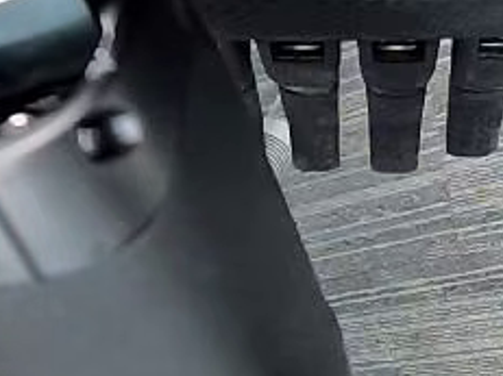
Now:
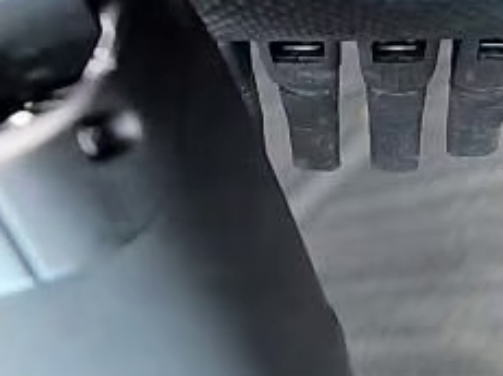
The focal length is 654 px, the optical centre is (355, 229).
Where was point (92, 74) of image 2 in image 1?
on the gripper
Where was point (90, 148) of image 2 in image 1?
on the gripper
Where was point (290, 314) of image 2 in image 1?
on the gripper
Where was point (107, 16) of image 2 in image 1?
on the gripper
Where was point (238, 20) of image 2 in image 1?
on the gripper
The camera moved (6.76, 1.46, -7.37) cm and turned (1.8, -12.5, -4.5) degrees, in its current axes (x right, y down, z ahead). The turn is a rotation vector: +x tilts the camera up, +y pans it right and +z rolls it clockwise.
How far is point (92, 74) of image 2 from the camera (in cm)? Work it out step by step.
Same point in image 1: it moves with the camera, so can't triangulate
Depth by eye ≈ 4.7 cm
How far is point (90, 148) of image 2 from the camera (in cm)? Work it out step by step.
Same point in image 1: it moves with the camera, so can't triangulate
Depth by eye ≈ 4.7 cm
